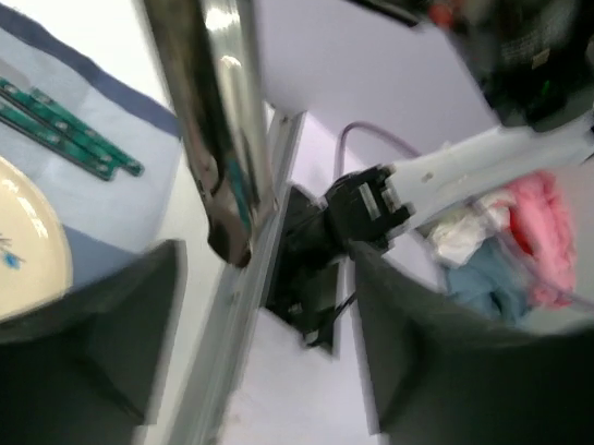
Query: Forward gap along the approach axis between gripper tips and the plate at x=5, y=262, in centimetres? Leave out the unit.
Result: 6.9
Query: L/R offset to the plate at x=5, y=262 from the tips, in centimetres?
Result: left by 18.3
